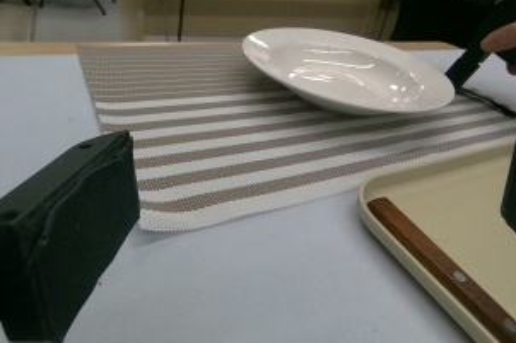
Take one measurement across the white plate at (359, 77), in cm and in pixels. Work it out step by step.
Physical span ≈ 19.6 cm
Opposite edges: (244, 53), (454, 95)
Span in the image = √((454 - 244)² + (95 - 53)²) = 214 px
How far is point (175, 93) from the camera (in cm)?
32.7
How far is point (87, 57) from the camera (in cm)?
36.2
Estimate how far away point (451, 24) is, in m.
1.502
